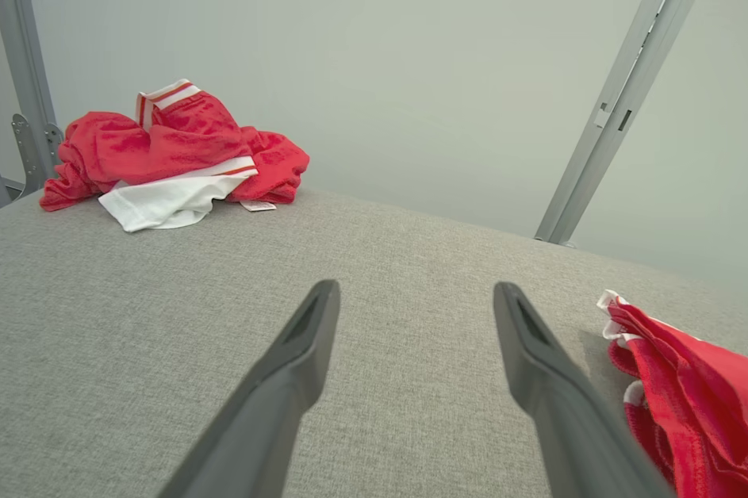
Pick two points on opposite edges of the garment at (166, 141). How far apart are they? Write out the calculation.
Real size ≈ 12.1 cm
Edges: (155, 91), (184, 224)
Apparent size = √((184 − 155)² + (224 − 91)²) = 136 px
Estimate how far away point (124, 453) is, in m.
0.177
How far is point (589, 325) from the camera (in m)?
0.324
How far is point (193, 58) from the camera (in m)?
0.646
